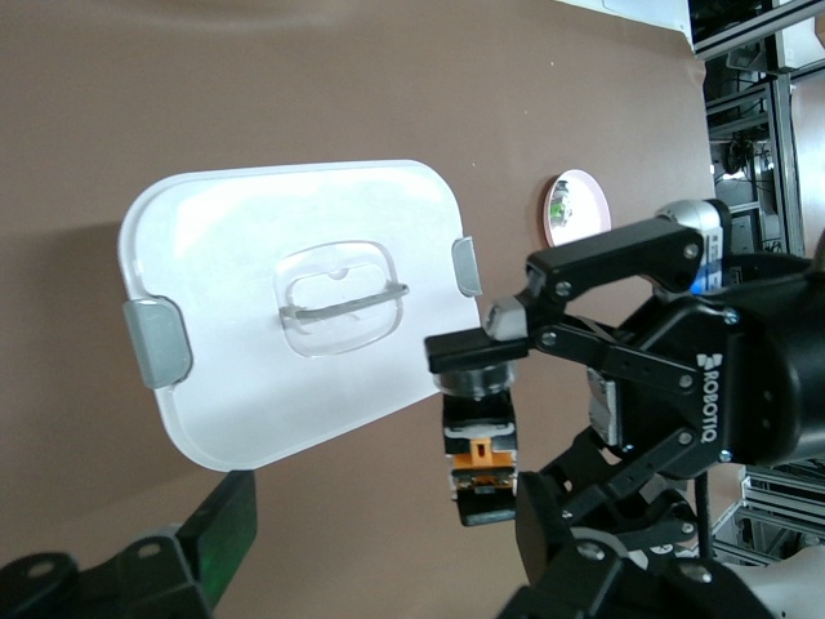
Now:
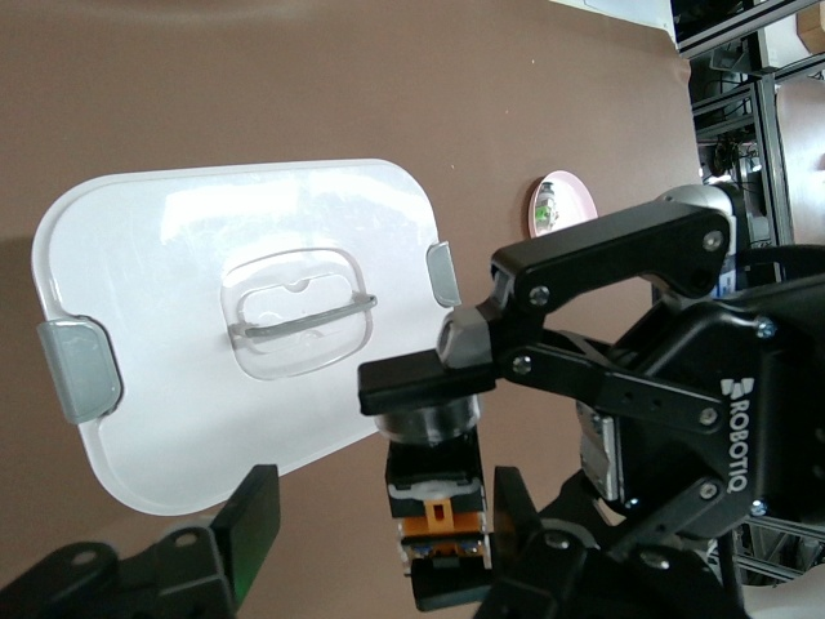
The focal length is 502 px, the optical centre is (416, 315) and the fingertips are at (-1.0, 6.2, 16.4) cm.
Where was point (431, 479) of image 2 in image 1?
[477, 423]
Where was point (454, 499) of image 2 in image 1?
[493, 439]
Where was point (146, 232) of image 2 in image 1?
[213, 224]
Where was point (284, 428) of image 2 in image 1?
[327, 400]
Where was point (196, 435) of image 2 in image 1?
[253, 402]
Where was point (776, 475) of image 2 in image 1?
[738, 429]
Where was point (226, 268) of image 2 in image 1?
[278, 257]
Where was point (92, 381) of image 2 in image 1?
[168, 352]
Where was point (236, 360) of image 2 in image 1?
[286, 339]
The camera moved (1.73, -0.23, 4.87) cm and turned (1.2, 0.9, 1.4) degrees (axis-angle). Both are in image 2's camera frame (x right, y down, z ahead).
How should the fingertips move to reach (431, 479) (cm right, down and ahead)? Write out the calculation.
Match in image 1: (477, 423)
Lens distortion: small
Corrected for the turn = (477, 423) rotated by (-1.2, -0.9, -1.4) degrees = (472, 432)
Disparity in y = 432 - 479 = -47 px
Pixels from centre = 432 - 315 = 117 px
Depth = (focal length × move down - pixels from centre × move ahead) / disparity = (502 × (-0.23) - 117 × 4.87) / (-47) = (-115.46 - 569.79) / (-47) = -685.25 / (-47) = 14.6 cm
Right of the camera = (x - centre x) × depth / focal length = (431 - 416) × 14.6 / 502 = 0.4 cm
Down from the camera = (y - centre y) × depth / focal length = (479 - 315) × 14.6 / 502 = 4.8 cm
Offset = (right, down, depth) - fingertips = (0.4, 4.8, 14.6) - (-1.0, 6.2, 16.4) = (1.4, -1.4, -1.8) cm
Would closing now pinch that exact spot? maybe
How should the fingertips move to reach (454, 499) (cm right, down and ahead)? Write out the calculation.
Match in image 1: (493, 439)
Lens distortion: small
Corrected for the turn = (493, 439) rotated by (-1.2, -0.9, -1.4) degrees = (488, 448)
Disparity in y = 448 - 499 = -51 px
Pixels from centre = 448 - 315 = 133 px
Depth = (focal length × move down - pixels from centre × move ahead) / disparity = (502 × (-0.23) - 133 × 4.87) / (-51) = (-115.46 - 647.71) / (-51) = -763.17 / (-51) = 15.0 cm
Right of the camera = (x - centre x) × depth / focal length = (454 - 416) × 15.0 / 502 = 1.1 cm
Down from the camera = (y - centre y) × depth / focal length = (499 - 315) × 15.0 / 502 = 5.5 cm
Offset = (right, down, depth) - fingertips = (1.1, 5.5, 15.0) - (-1.0, 6.2, 16.4) = (2.1, -0.7, -1.4) cm
Would closing now pinch that exact spot? maybe
